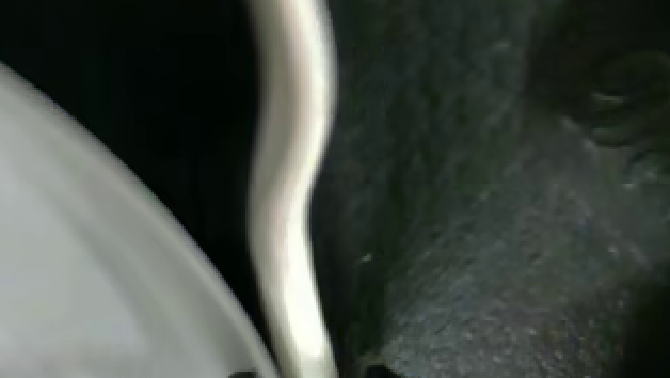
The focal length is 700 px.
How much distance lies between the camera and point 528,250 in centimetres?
10.0

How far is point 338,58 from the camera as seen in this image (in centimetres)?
9.0

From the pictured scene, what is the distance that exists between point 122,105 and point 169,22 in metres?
0.012

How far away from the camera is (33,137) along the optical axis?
0.289ft

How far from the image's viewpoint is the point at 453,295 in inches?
4.03

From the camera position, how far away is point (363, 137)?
0.307ft

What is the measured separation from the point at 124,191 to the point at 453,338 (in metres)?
0.052

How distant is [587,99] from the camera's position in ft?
0.303

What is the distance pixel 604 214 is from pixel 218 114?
0.181ft

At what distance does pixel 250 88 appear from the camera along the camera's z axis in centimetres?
8.7

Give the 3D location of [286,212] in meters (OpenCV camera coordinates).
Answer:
(-0.006, 0.003, 0.089)

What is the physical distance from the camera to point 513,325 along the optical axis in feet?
0.342

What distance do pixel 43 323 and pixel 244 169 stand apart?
0.038m

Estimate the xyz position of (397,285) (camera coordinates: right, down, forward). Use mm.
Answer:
(9, 14, 101)

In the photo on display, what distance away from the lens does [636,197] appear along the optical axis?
0.097 meters

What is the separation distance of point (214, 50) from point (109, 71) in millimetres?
14

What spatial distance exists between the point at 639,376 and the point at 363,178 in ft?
0.174

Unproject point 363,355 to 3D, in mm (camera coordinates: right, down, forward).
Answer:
(4, 24, 103)
